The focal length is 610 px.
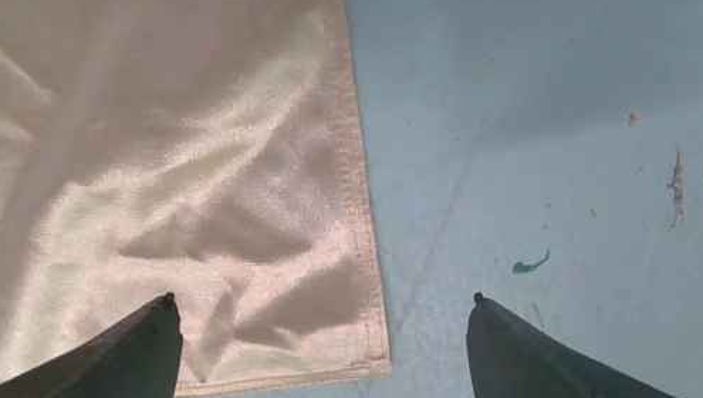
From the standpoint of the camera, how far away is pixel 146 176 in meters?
0.199

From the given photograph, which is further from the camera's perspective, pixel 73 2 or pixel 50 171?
pixel 50 171

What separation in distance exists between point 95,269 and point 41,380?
0.131 metres

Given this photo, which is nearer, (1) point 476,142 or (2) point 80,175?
(1) point 476,142

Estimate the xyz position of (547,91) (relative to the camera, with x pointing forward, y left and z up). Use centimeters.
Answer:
(17.4, -5.4, 2.9)

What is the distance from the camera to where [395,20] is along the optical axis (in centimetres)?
17.2

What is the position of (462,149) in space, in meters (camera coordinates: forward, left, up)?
(0.183, -0.032, 0.014)

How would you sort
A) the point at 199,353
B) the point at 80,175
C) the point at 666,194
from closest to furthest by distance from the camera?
the point at 666,194 < the point at 80,175 < the point at 199,353

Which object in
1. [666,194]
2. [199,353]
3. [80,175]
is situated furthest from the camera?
[199,353]

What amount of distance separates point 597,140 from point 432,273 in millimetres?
63

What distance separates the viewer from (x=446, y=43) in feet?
0.567

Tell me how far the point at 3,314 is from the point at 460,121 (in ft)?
0.607

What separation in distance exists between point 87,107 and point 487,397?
5.82 inches

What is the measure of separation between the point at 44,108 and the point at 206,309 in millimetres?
85

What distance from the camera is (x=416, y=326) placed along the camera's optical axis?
20.6 cm

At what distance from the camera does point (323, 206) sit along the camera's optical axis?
195 mm

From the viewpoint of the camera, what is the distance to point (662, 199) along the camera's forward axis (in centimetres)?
18.0

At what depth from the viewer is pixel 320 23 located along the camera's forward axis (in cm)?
17.5

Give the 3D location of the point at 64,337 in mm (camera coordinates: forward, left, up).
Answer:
(228, 111, -53)

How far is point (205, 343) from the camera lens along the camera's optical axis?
220mm

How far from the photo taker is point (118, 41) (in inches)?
7.27

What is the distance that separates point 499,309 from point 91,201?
14.1 centimetres
